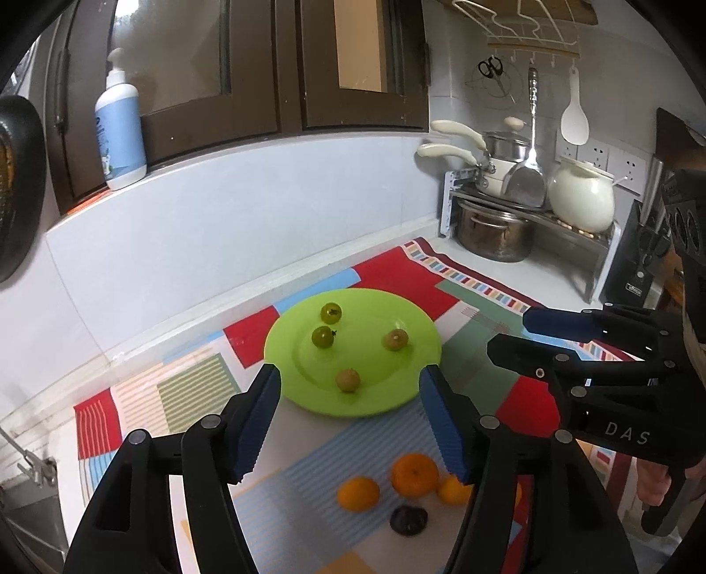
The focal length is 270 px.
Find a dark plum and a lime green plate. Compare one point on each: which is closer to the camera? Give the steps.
Dark plum: pixel (408, 520), depth: about 15.6 cm
Lime green plate: pixel (415, 353), depth: about 32.2 cm
Comparison: 15.6 < 32.2
Closer: dark plum
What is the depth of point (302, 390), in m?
0.279
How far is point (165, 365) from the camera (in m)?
0.309
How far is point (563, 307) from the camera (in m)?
0.389
